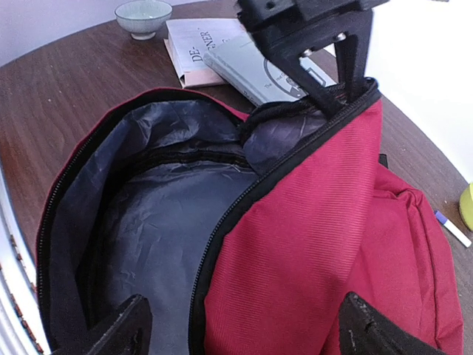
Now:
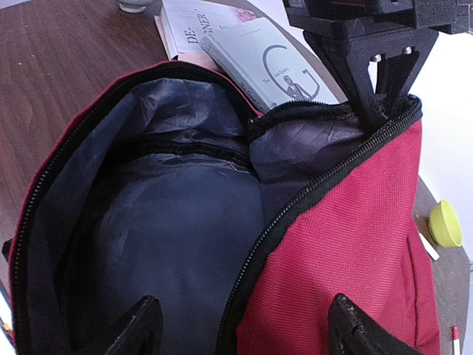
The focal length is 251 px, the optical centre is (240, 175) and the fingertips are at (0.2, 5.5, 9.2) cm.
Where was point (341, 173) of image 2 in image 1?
[289, 163]
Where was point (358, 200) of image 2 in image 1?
[312, 186]
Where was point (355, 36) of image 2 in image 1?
[274, 41]
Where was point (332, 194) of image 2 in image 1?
[283, 183]
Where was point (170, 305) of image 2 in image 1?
[177, 292]
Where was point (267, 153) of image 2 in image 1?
[256, 153]
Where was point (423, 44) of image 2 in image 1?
[358, 26]
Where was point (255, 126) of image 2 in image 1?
[241, 131]
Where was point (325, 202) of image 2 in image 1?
[277, 190]
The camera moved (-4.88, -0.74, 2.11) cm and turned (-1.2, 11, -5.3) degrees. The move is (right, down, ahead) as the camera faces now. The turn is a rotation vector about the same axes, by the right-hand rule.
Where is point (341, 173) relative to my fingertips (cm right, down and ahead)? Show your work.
In image 1: (289, 163)
Lens distortion: small
With the camera's turn undone = (289, 163) rotated by (1.2, -11, 5.3) degrees = (241, 160)
Disparity in x = 241 − 341 = -100 px
Pixels from centre = 241 − 240 = 1 px
Depth = (focal length × move right − pixels from centre × move ahead) / disparity = (251 × (-4.88) − 1 × 2.11) / (-100) = (-1224.88 − 2.11) / (-100) = -1226.99 / (-100) = 12.3 cm
Right of the camera ≈ 5.2 cm
Down from the camera ≈ -0.1 cm
Offset = (right, down, depth) − fingertips = (5.2, -0.1, 12.3) − (0.2, 5.5, 9.2) = (5.0, -5.6, 3.1) cm
Between the fingers? no
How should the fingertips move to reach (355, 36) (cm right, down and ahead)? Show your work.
In image 1: (274, 41)
Lens distortion: too large to triangulate
Estimated depth ≈ 8.8 cm
Right of the camera ≈ 4.9 cm
Down from the camera ≈ -5.9 cm
Offset = (right, down, depth) − fingertips = (4.9, -5.9, 8.8) − (0.2, 5.5, 9.2) = (4.7, -11.4, -0.4) cm
Between the fingers? no
